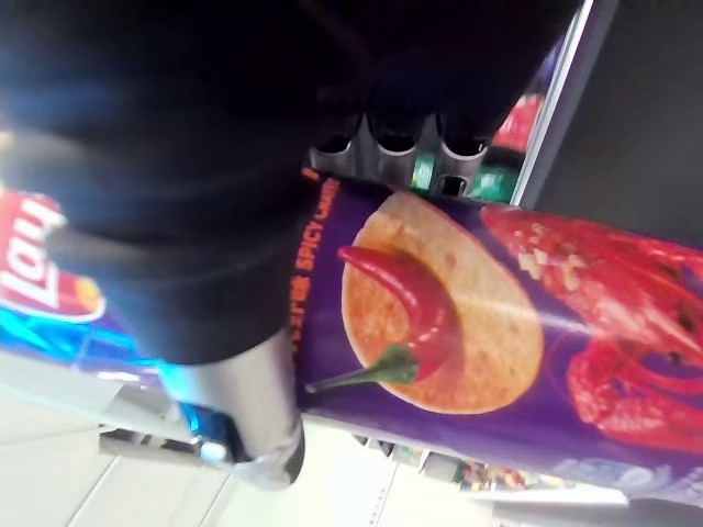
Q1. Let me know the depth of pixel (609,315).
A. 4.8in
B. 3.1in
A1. B

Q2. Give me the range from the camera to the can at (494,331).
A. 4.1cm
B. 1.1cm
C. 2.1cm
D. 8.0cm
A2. D

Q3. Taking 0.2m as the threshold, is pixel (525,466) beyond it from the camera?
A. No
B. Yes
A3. A

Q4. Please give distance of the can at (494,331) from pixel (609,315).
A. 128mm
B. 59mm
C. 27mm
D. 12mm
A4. C

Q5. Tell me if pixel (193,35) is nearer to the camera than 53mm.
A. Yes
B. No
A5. A

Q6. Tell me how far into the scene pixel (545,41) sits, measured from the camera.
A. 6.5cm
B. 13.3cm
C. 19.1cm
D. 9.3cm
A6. A

